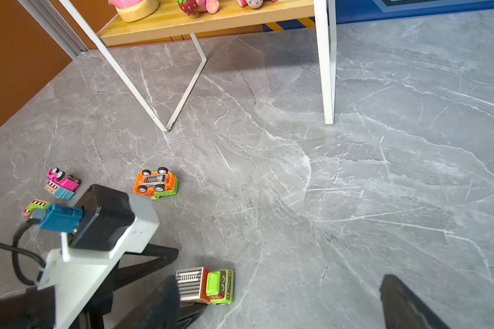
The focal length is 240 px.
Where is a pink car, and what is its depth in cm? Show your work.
Location: (57, 176)
Edge pixels: (49, 171), (77, 187)
Apparent span = √((77 - 49)² + (187 - 171)²) = 32 px
True span ≈ 5.0 cm
Depth = focal length · true span / apparent span = 240 · 5.0 / 32 = 37.5 cm
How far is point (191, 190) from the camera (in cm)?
33.8
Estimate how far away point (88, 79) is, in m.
0.606
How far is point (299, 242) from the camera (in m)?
0.266
